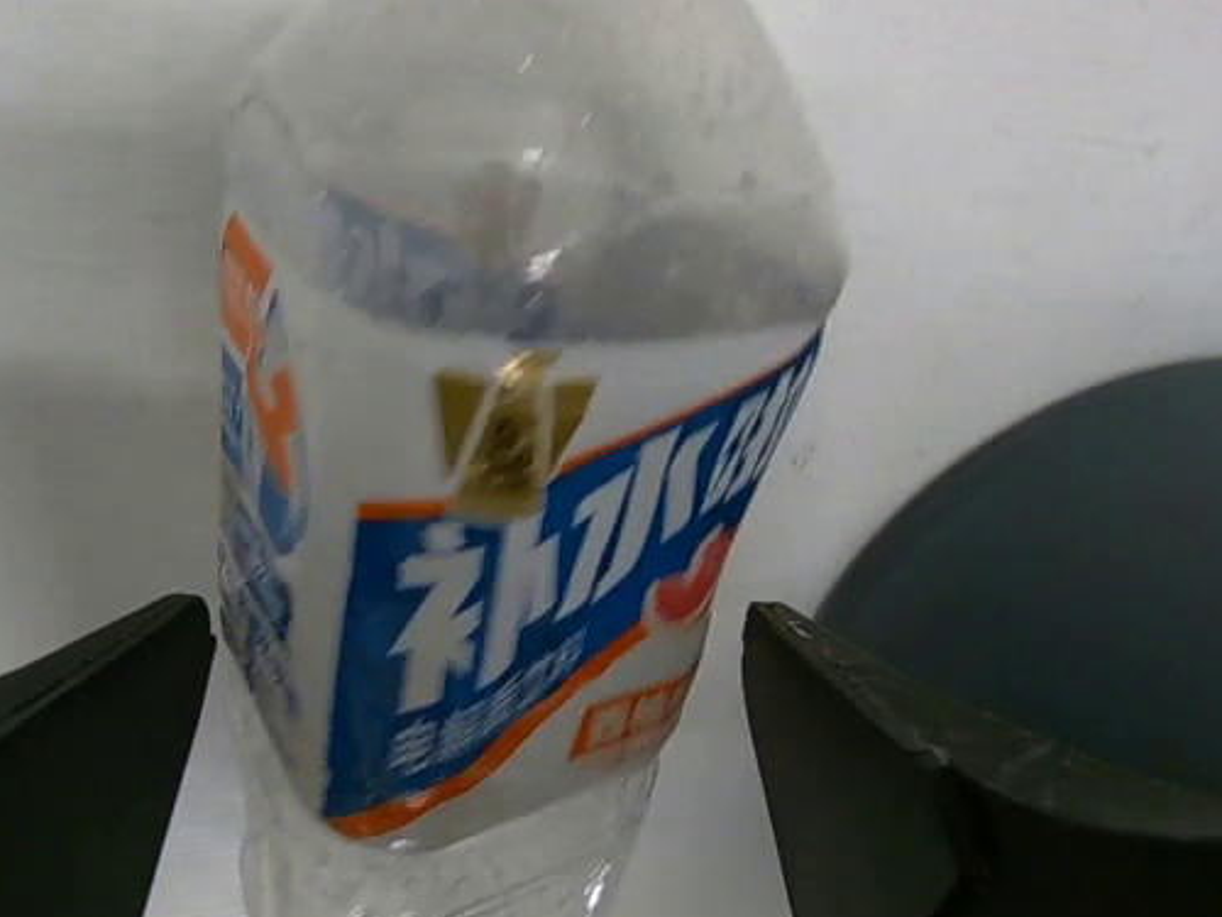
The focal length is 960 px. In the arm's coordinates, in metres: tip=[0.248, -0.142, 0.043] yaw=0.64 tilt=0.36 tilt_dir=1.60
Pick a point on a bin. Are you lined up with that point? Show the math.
Bin: pixel (1123, 602)
Going straight down, the gripper lands at: (470, 620)
Error right in the image ≈ 0.107 m
Error up in the image ≈ -0.004 m
Image right, in the arm's axes = (cos(yaw), sin(yaw)) = (cos(0.64), sin(0.64)) = (0.802, 0.597)
Image up, in the arm's axes = (-sin(yaw), cos(yaw)) = (-0.597, 0.802)
Move = error right · image right + error up · image up = 0.107 · (0.802, 0.597) + (-0.004) · (-0.597, 0.802) = (0.088, 0.061) m
Goal = tip + move = (0.248, -0.142) + (0.088, 0.061) = (0.336, -0.081) m
Distance to move = √(0.088² + 0.061²) = 0.107 m
Lined up (within 0.02 m)? 0.107 ≥ 0.02, so no
